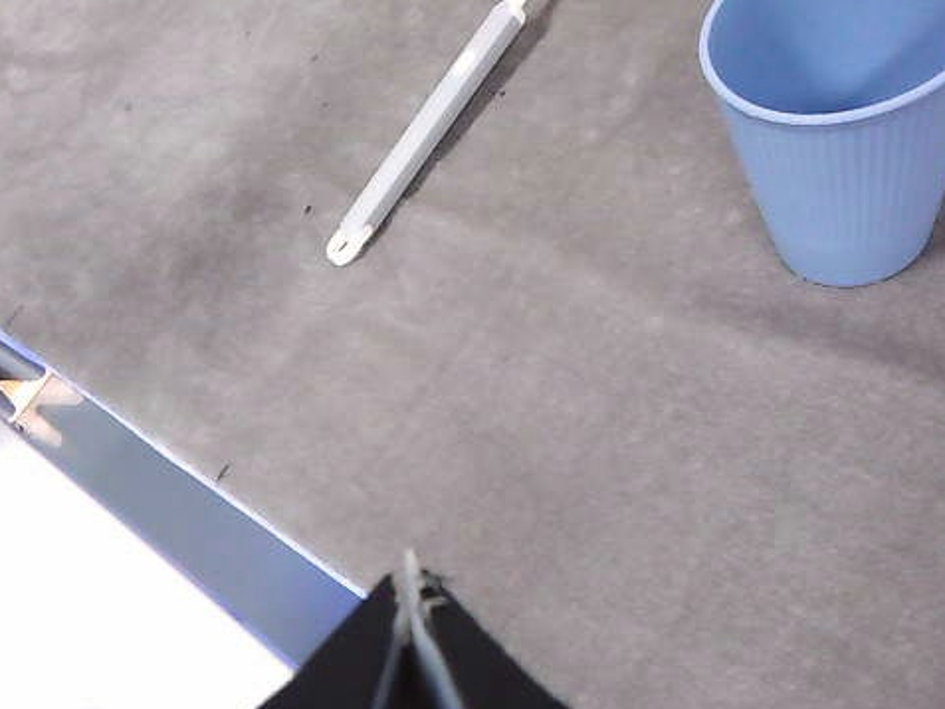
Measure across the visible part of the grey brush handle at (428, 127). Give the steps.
Actual size ≈ 16.7 cm
Edges: (333, 260), (517, 4)
Apparent size = √((517 - 333)² + (260 - 4)²) = 315 px
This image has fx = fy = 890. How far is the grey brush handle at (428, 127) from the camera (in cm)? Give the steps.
Distance from the camera = focal length · actual size / apparent size = 890 · 16.7 / 315 = 47.2 cm
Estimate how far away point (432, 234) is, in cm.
44.7
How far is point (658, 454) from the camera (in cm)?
34.8
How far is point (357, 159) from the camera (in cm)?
49.3
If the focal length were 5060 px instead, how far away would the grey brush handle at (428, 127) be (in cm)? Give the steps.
Distance from the camera = focal length · actual size / apparent size = 5060 · 16.7 / 315 = 268.3 cm
